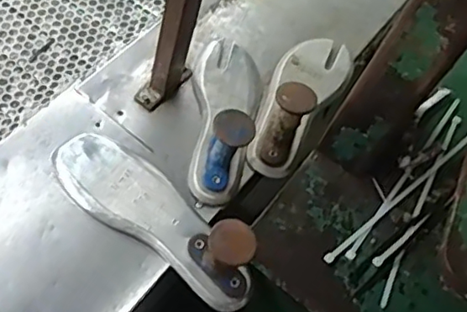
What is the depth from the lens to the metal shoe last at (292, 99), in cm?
70.4
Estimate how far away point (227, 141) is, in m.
0.638
